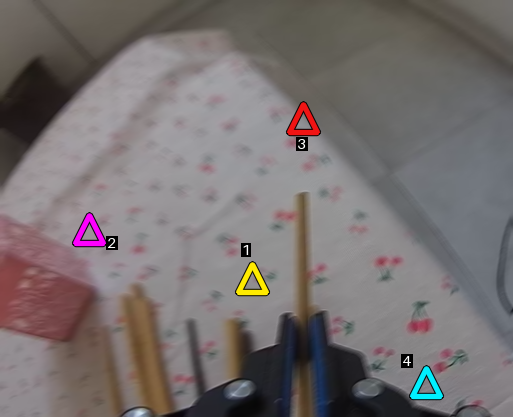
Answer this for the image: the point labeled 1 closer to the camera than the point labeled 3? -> yes
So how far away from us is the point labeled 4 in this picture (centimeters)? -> around 13.9 centimetres
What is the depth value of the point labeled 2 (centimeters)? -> around 31.0 centimetres
